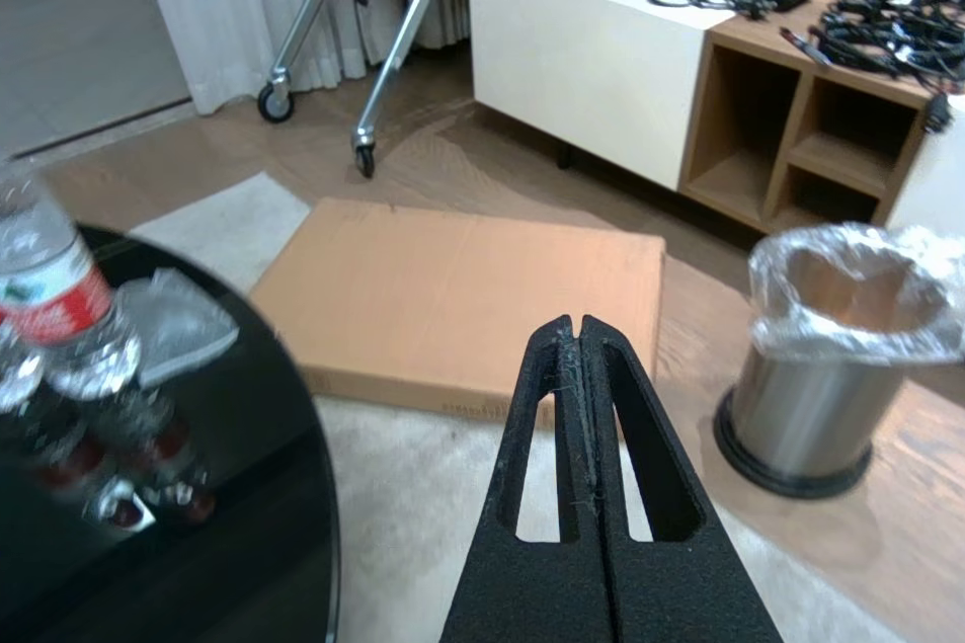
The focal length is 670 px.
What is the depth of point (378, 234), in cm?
127.7
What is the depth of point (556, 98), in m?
1.44
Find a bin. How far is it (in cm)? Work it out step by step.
Position in the image: (813, 406)
Edge pixels: (822, 497), (882, 227)
Span in pixels = √((882 − 822)² + (497 − 227)²) = 277 px
True span ≈ 37.4 cm
Distance from the camera = focal length × true span / span in pixels = 670 × 37.4 / 277 = 90.5 cm
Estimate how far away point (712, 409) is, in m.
1.07
